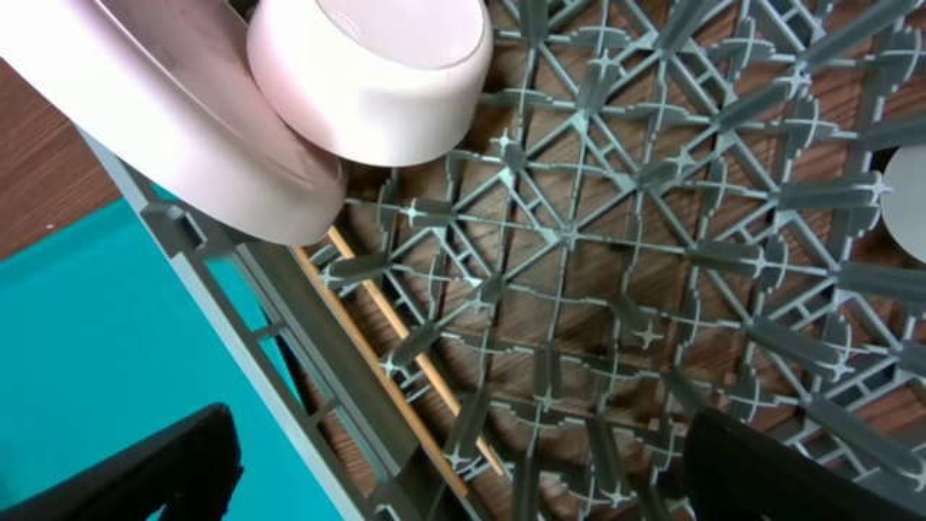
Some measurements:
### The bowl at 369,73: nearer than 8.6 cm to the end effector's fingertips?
nope

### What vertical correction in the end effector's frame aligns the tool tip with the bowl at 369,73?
Move the gripper 6.1 cm up.

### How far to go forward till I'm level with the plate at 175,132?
Something like 6.5 cm.

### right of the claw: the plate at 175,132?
nope

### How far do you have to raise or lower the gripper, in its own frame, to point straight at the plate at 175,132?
You'd move 4.8 cm up.

